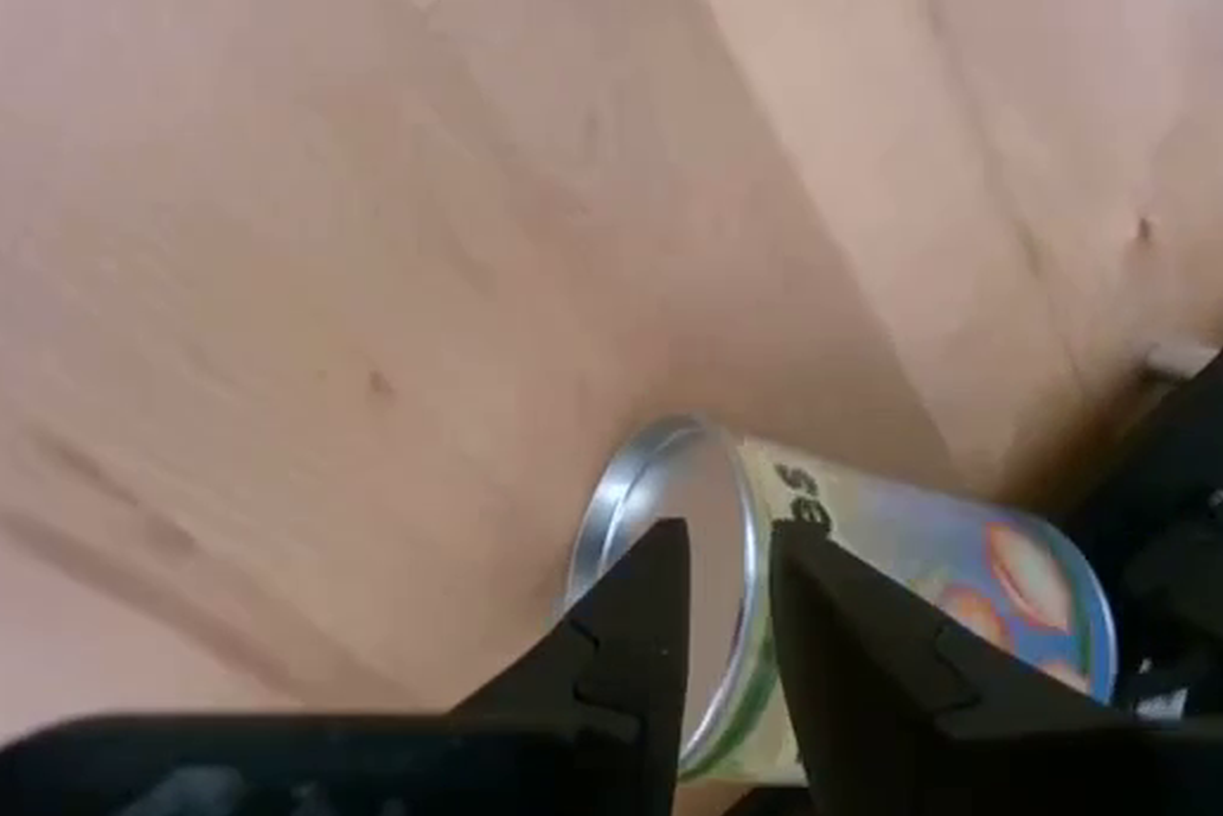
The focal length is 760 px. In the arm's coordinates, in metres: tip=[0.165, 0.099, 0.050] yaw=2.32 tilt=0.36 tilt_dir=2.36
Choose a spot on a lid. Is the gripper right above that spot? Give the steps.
Lid: pixel (671, 477)
Where the gripper would land: (608, 405)
Offset right in the picture ≈ 0.008 m
Offset up in the picture ≈ -0.012 m
Picture right, in the arm's axes = (cos(yaw), sin(yaw)) = (cos(2.32), sin(2.32)) = (-0.681, 0.732)
Picture up, in the arm's axes = (-sin(yaw), cos(yaw)) = (-0.732, -0.681)
Move = offset right * picture right + offset up * picture up = 0.008 * (-0.681, 0.732) + (-0.012) * (-0.732, -0.681) = (0.003, 0.014) m
New position = tip + move = (0.165, 0.099) + (0.003, 0.014) = (0.168, 0.113) m
Length of the move = sqrt(0.003^2 + 0.014^2) = 0.014 m
Lined up (within 0.02 m)? 0.014 < 0.02, so yes
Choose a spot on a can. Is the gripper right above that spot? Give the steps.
Can: pixel (750, 475)
Where the gripper would land: (608, 405)
Offset right in the picture ≈ 0.012 m
Offset up in the picture ≈ 0.001 m
Picture right, in the arm's axes = (cos(yaw), sin(yaw)) = (cos(2.32), sin(2.32)) = (-0.681, 0.732)
Picture up, in the arm's axes = (-sin(yaw), cos(yaw)) = (-0.732, -0.681)
Move = offset right * picture right + offset up * picture up = 0.012 * (-0.681, 0.732) + 0.001 * (-0.732, -0.681) = (-0.009, 0.008) m
New position = tip + move = (0.165, 0.099) + (-0.009, 0.008) = (0.156, 0.107) m
Length of the move = sqrt((-0.009)^2 + 0.008^2) = 0.012 m
Lined up (within 0.02 m)? 0.012 < 0.02, so yes
